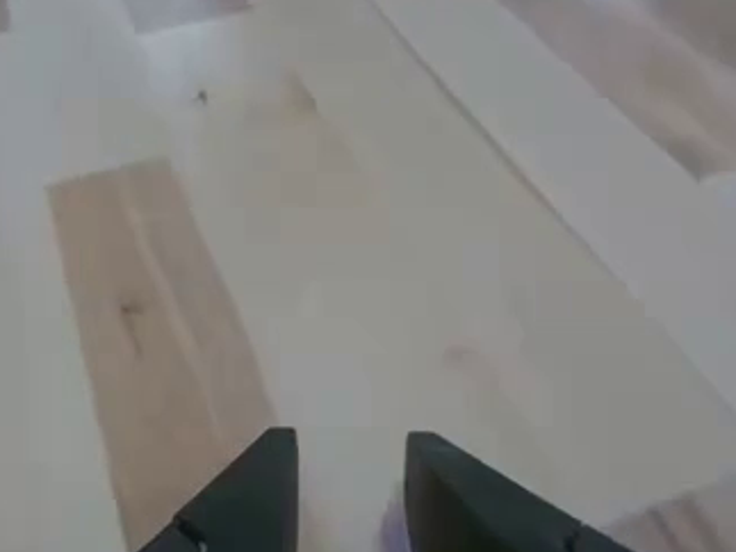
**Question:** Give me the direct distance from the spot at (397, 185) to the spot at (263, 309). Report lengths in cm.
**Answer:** 6 centimetres

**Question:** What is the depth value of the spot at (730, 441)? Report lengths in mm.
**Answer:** 169 millimetres

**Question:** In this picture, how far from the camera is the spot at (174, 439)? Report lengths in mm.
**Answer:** 163 millimetres

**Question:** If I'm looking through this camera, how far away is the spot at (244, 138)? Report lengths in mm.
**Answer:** 236 millimetres

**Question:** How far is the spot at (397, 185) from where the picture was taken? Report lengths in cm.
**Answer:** 22 centimetres

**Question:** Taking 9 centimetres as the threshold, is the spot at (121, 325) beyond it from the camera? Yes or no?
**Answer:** yes

